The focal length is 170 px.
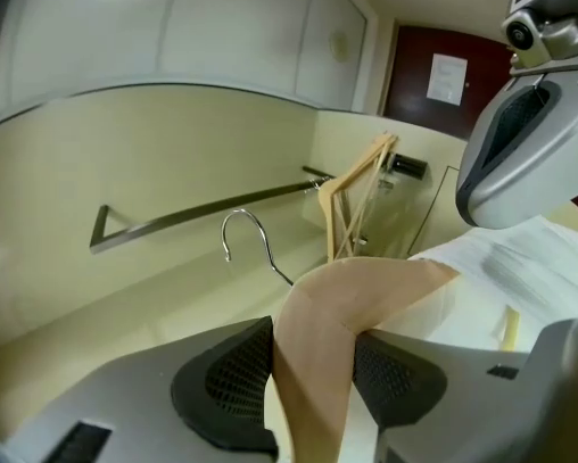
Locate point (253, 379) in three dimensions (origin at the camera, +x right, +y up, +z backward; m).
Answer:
(-0.019, -0.070, -0.067)

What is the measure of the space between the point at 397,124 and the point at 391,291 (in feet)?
2.211

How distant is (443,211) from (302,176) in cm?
63.4

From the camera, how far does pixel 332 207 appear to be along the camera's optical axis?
55.2 cm

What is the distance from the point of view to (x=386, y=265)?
9.0 centimetres

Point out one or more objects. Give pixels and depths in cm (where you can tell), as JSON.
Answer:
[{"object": "rail", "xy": [206, 212], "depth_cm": 38.3}, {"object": "hook", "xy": [264, 238]}]

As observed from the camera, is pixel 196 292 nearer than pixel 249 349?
No

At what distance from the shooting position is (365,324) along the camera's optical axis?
0.082 m

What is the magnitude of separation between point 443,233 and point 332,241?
411 mm

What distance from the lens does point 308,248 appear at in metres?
0.738

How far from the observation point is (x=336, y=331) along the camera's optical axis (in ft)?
0.263

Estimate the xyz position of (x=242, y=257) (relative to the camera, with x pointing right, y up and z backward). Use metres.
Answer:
(-0.178, -0.100, -0.653)

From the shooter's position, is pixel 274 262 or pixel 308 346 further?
pixel 274 262

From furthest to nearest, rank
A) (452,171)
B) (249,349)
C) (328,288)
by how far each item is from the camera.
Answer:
(452,171)
(328,288)
(249,349)

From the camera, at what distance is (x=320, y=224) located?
2.904 feet

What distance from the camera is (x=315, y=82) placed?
774 mm

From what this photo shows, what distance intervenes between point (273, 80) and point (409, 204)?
0.791 m

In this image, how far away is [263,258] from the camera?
663 mm
